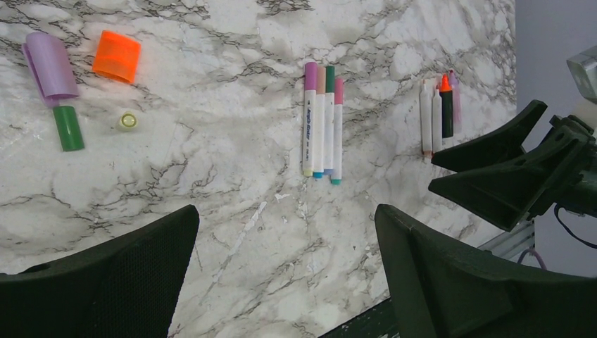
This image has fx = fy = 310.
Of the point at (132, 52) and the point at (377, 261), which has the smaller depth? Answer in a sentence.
In the depth comparison of the point at (132, 52) and the point at (377, 261), the closer one is the point at (132, 52).
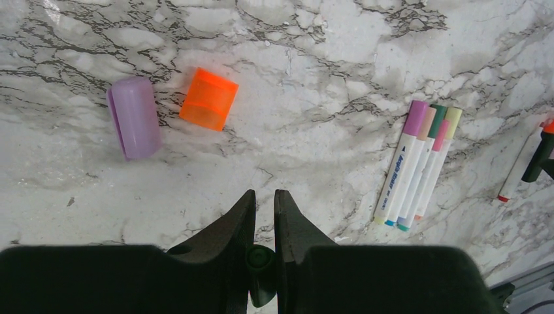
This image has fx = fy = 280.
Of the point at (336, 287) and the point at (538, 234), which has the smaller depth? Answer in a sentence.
In the depth comparison of the point at (336, 287) and the point at (538, 234), the closer one is the point at (336, 287).
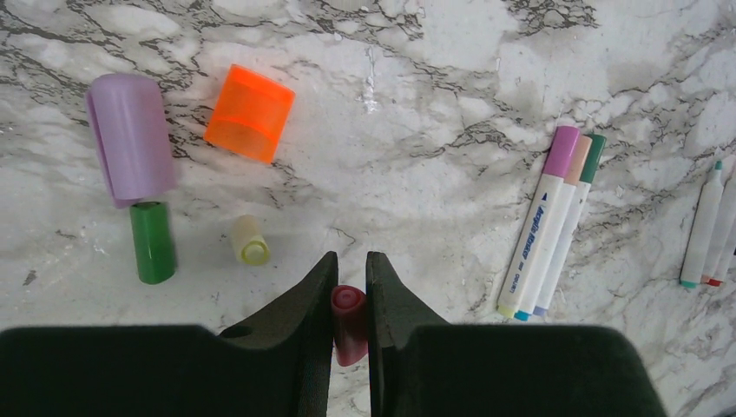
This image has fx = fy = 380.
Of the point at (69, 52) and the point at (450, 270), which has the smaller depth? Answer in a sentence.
In the depth comparison of the point at (69, 52) and the point at (450, 270), the closer one is the point at (69, 52).
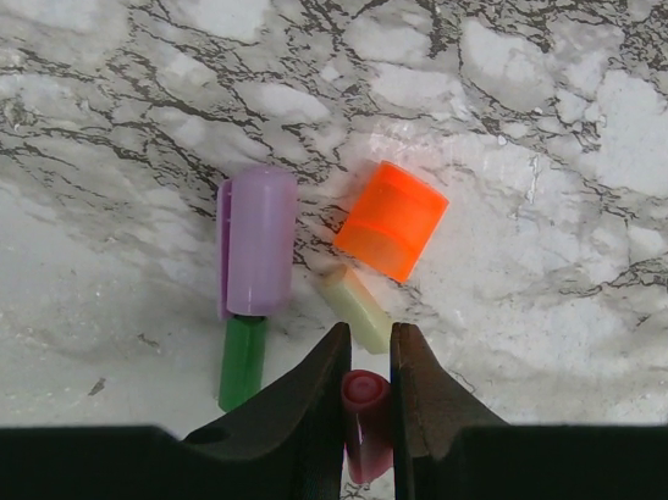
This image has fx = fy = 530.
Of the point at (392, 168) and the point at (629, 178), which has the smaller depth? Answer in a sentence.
In the depth comparison of the point at (392, 168) and the point at (629, 178), the closer one is the point at (392, 168).
